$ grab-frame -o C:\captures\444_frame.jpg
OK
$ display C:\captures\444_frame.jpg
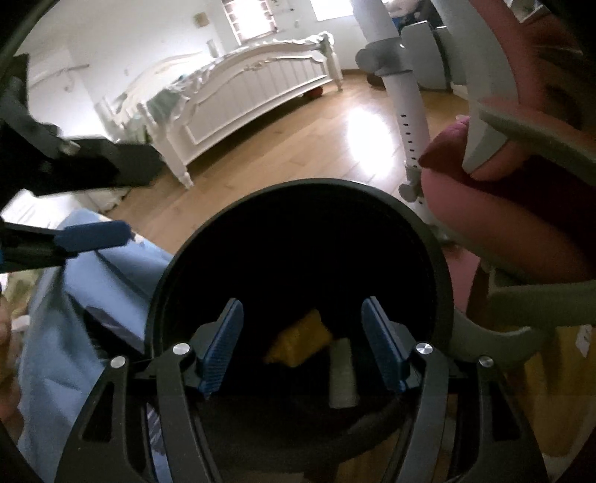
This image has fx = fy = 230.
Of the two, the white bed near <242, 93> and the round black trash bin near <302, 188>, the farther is the white bed.
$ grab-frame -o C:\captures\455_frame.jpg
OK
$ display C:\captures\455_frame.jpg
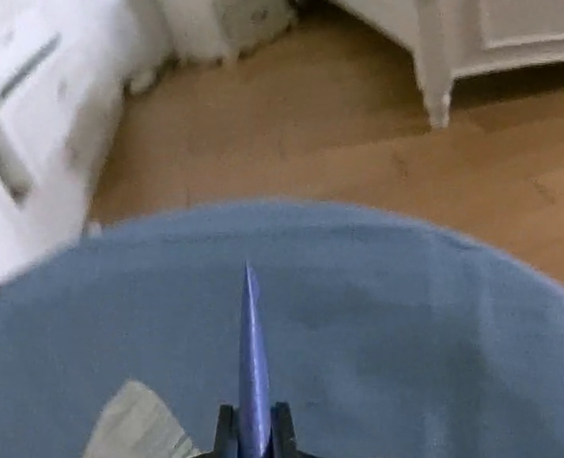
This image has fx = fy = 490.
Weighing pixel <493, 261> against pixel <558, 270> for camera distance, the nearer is pixel <493, 261>.
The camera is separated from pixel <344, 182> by 1329 millimetres.
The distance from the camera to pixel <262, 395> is 115 millimetres.
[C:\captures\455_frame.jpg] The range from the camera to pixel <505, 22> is 1250 millimetres.
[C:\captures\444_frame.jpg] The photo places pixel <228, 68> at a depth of 1193 millimetres.
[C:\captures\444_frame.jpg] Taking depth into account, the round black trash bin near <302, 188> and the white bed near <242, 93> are 1616 millimetres apart.
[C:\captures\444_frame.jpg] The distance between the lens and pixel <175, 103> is 1051 millimetres.
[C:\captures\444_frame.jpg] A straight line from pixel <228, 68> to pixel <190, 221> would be 1133 millimetres long.
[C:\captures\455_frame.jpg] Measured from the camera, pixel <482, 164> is 1249 millimetres away.
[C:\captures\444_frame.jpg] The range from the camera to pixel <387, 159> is 1018 millimetres.
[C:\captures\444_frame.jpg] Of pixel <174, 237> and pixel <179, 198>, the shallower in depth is pixel <174, 237>.
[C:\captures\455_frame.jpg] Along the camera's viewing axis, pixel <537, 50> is 1317 millimetres out.
